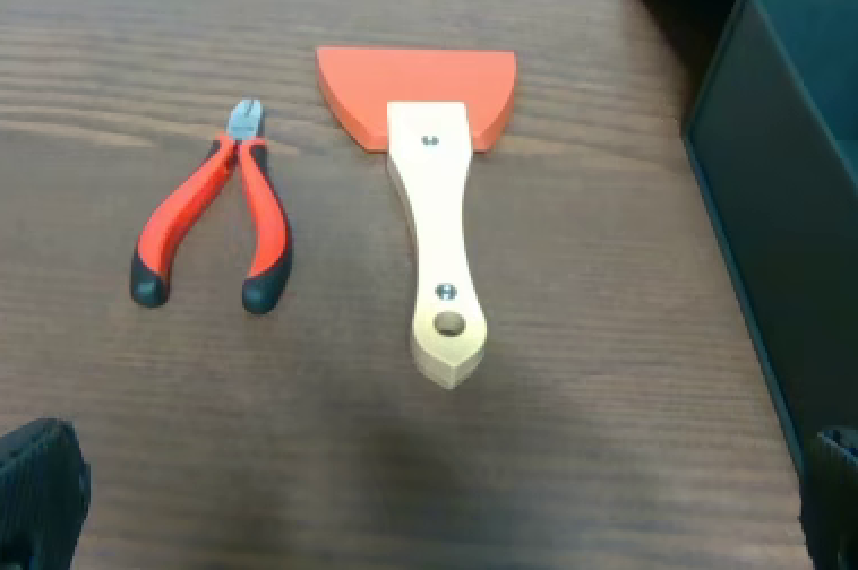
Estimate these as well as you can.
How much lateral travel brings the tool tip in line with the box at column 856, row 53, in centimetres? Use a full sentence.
The TCP must translate sideways to align with the box at column 856, row 53, by 17.3 cm to the right.
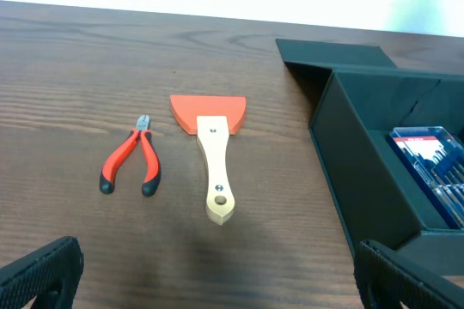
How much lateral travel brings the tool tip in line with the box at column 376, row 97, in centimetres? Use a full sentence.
The TCP must translate sideways to align with the box at column 376, row 97, by 17.5 cm to the right.
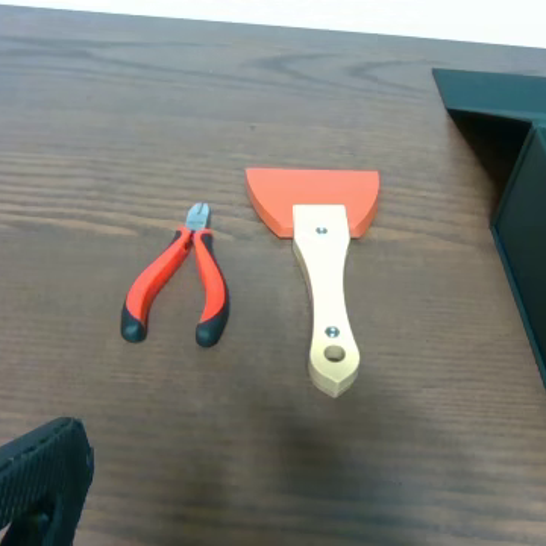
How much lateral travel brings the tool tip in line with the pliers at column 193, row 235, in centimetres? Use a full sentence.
The TCP must translate sideways to align with the pliers at column 193, row 235, by 8.5 cm to the left.
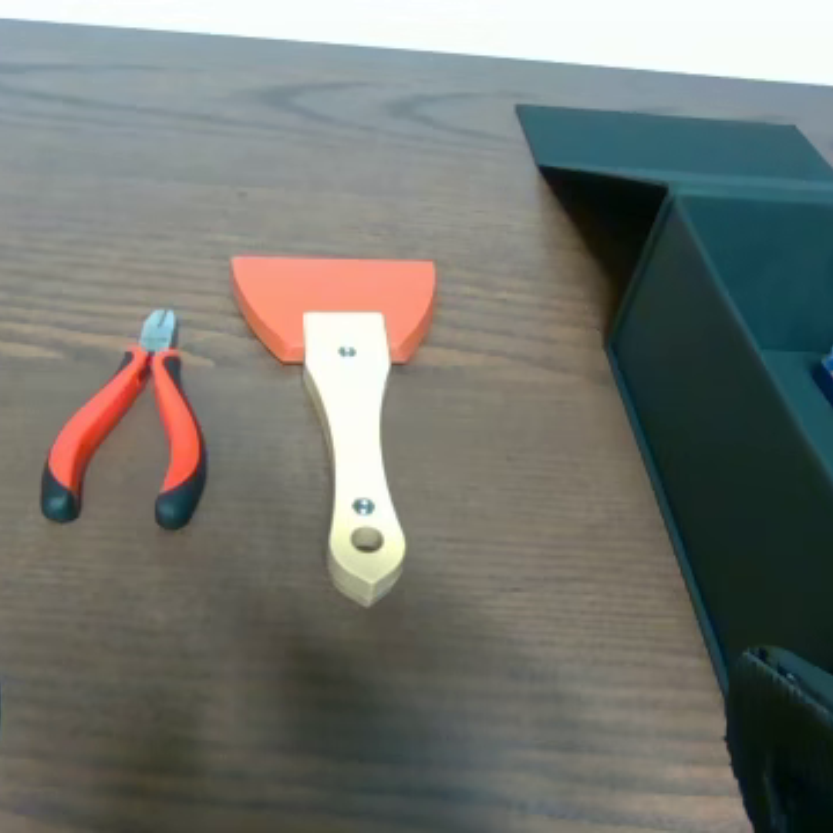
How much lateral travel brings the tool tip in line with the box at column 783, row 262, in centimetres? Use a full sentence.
The TCP must translate sideways to align with the box at column 783, row 262, by 17.3 cm to the right.
